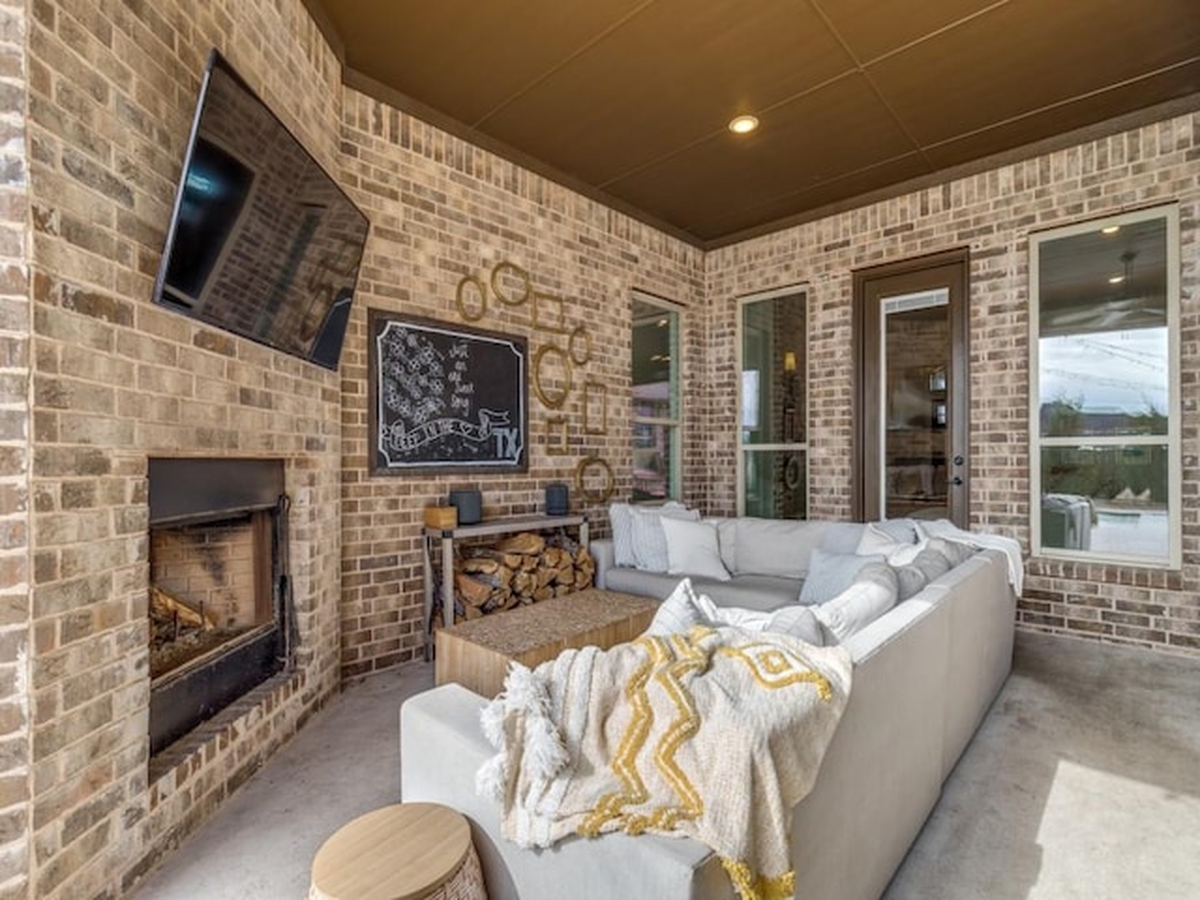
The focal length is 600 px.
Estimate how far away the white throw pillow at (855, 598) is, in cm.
172.9
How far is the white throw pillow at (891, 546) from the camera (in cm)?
302.1
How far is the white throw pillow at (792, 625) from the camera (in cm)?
151.0
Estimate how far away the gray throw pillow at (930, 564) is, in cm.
235.1
